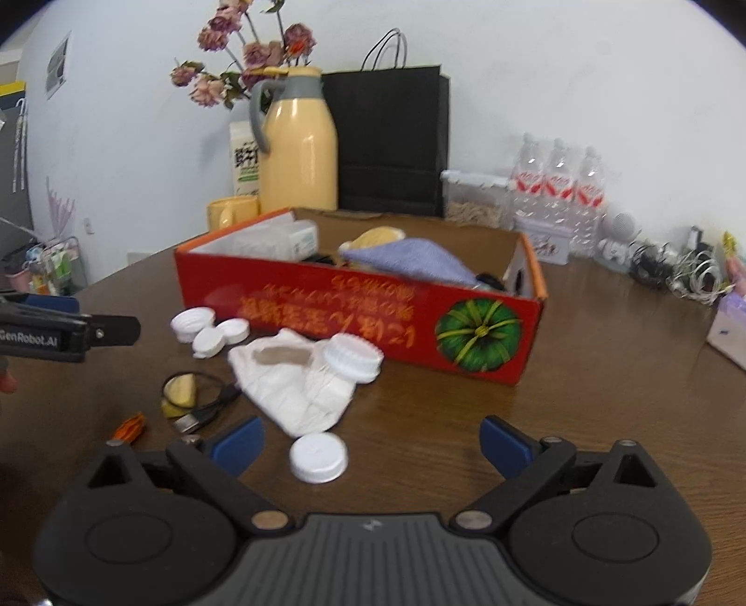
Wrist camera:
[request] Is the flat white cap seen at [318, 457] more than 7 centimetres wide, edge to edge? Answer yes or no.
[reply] No.
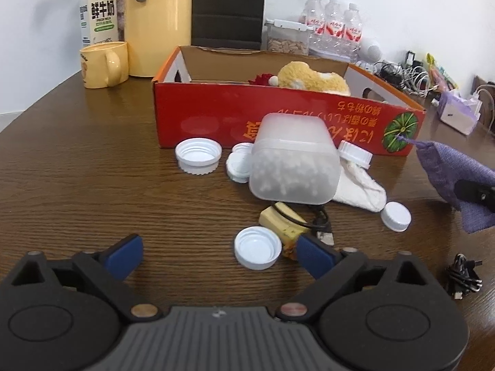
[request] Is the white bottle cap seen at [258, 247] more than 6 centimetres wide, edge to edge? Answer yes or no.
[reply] No.
